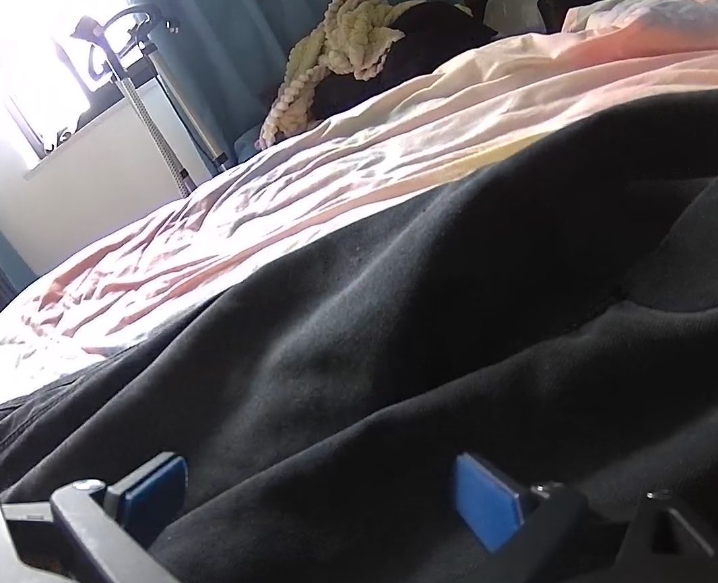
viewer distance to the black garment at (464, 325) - 18cm.
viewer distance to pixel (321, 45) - 137cm.
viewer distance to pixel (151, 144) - 165cm.
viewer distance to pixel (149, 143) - 165cm.
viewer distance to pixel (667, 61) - 43cm.
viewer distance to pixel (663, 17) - 43cm.
